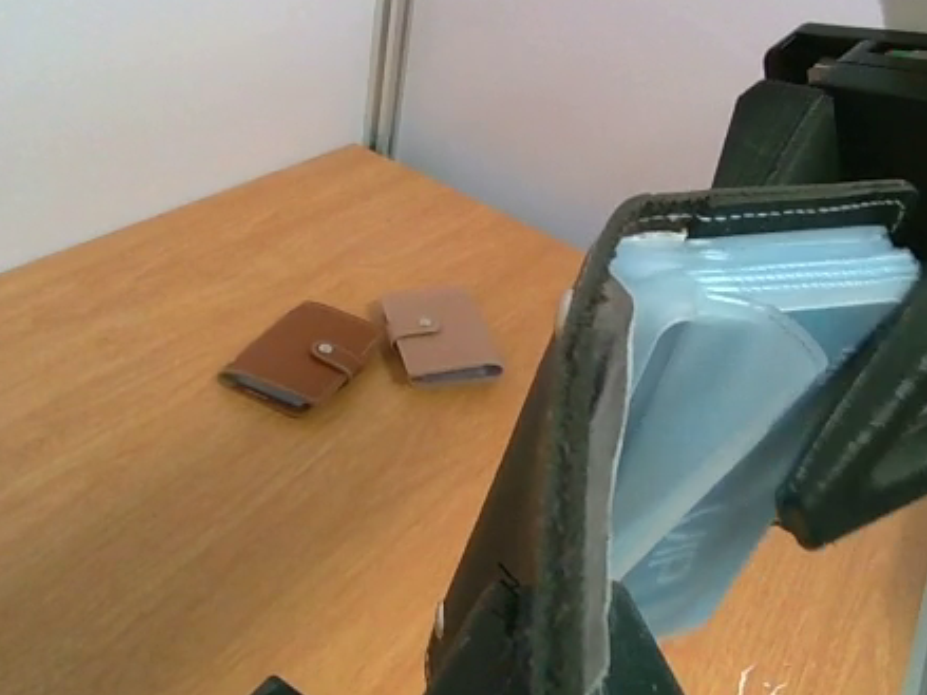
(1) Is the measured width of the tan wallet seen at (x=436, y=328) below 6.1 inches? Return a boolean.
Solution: True
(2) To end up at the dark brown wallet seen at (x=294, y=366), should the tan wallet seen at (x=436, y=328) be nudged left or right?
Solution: Left
